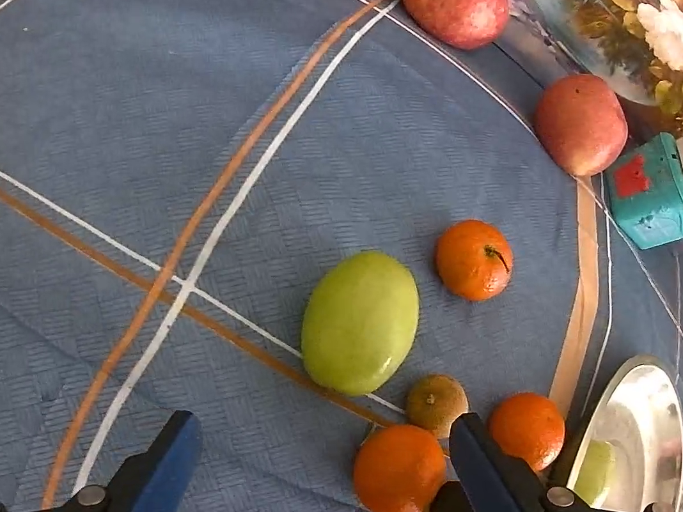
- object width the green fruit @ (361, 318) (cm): 3.9
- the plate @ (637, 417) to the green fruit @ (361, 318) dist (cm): 27.8
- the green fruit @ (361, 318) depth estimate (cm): 12.7
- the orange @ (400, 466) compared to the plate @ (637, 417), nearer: orange
